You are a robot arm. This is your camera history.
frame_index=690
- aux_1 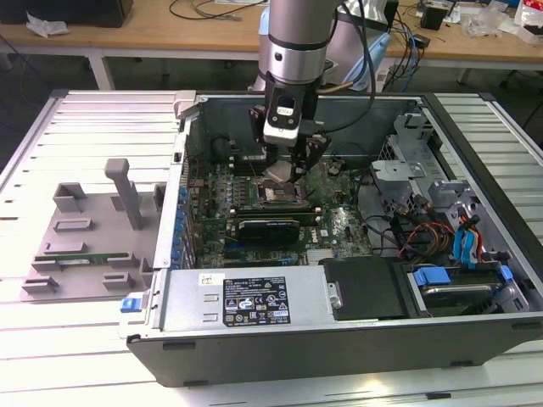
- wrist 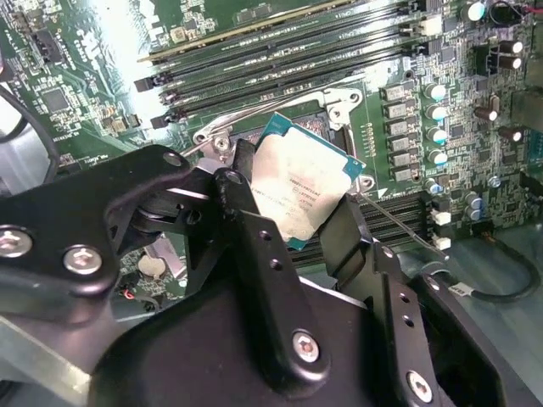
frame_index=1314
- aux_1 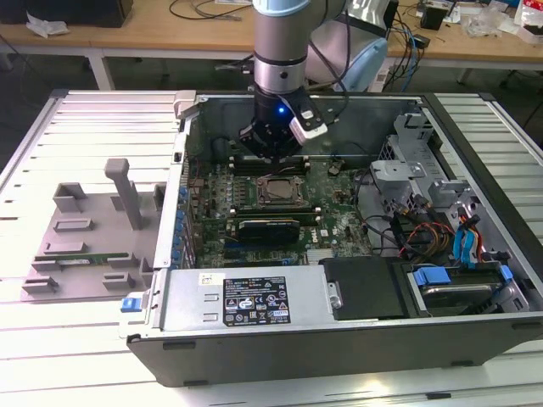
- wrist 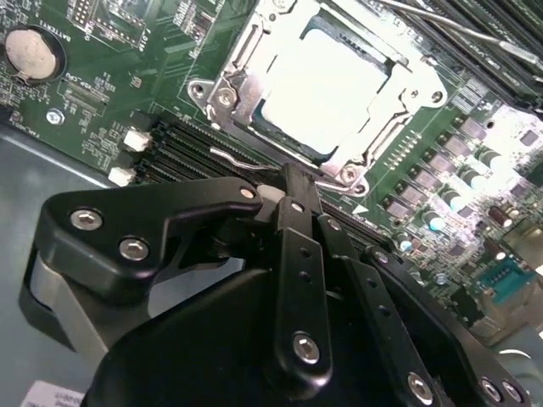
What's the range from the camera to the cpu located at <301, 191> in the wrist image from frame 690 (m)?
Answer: 0.145
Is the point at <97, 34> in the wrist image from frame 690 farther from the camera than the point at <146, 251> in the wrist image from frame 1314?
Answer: yep
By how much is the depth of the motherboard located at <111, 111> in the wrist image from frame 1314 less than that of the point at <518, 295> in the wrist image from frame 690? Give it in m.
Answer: 0.030
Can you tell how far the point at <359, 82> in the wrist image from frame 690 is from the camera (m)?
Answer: 0.194
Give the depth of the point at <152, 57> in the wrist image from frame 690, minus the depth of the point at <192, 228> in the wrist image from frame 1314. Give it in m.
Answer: 0.091
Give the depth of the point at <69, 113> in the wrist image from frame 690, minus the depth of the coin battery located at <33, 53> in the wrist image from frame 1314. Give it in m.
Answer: 0.058
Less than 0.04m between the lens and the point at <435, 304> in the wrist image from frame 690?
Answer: nope
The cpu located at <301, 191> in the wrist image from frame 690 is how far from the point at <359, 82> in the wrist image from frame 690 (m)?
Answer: 0.089
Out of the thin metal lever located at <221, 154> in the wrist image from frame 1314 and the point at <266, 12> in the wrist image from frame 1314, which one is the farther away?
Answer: thin metal lever located at <221, 154> in the wrist image from frame 1314
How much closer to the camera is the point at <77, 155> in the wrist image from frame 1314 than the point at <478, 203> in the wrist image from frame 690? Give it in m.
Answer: 0.050
